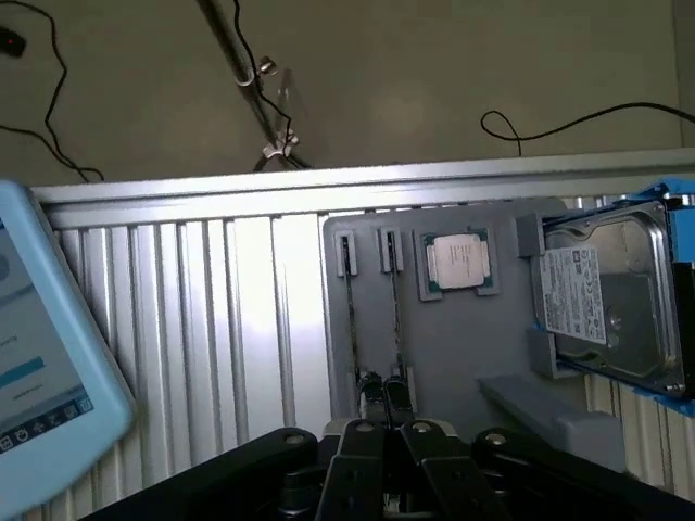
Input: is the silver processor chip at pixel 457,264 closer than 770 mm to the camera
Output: yes
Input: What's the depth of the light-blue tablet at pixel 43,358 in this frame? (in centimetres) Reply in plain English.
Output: The estimated depth of the light-blue tablet at pixel 43,358 from the camera is 30.7 cm.
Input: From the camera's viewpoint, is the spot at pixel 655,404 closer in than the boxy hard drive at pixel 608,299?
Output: no
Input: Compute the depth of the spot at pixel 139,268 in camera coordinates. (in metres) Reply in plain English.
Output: In this image, the depth of the spot at pixel 139,268 is roughly 0.352 m.
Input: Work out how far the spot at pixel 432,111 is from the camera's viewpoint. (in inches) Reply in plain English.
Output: In this image, the depth of the spot at pixel 432,111 is roughly 47.9 in.
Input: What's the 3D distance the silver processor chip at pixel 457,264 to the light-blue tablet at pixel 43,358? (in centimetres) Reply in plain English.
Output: A straight line from the silver processor chip at pixel 457,264 to the light-blue tablet at pixel 43,358 would be 31.6 cm long.
